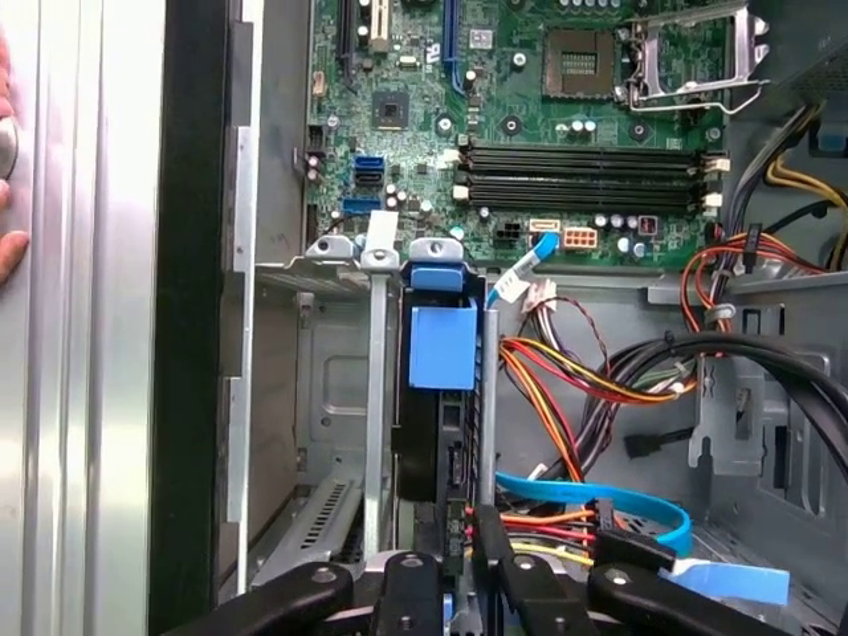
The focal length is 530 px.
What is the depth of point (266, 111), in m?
0.239
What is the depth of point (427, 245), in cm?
16.5
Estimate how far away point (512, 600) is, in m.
0.094
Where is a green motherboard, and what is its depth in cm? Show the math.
Position in the image: (501, 98)
Edge pixels: (309, 134), (722, 134)
Apparent span = 722 - 309 = 413 px
Real span ≈ 24.0 cm
Distance = focal length · real span / apparent span = 530 · 24.0 / 413 = 30.8 cm
